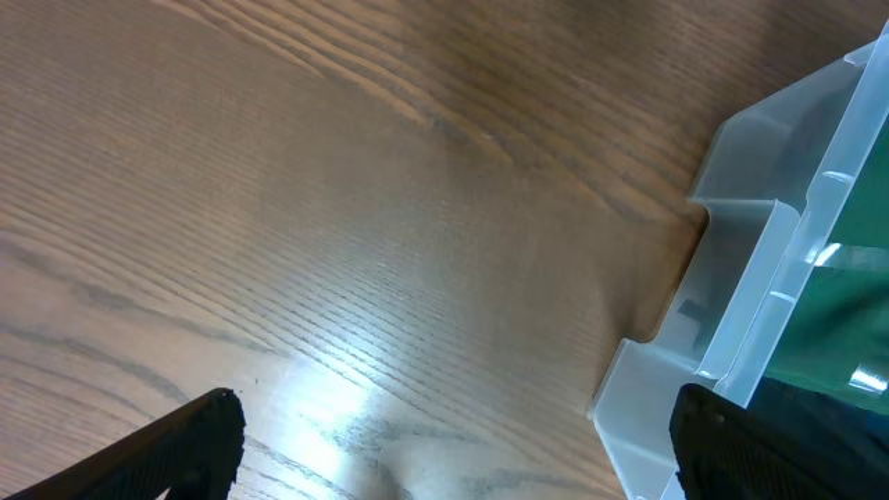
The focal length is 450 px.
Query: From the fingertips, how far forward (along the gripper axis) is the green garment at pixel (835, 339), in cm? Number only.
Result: 10.6
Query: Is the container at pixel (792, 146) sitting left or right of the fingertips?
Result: right
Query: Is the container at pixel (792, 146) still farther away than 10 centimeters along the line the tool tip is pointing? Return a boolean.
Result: true
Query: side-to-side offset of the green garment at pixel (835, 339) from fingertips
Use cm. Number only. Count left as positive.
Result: -19.0
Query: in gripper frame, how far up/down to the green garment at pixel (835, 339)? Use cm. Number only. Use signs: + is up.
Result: -6.2
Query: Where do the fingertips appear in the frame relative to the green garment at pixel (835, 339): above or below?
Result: below
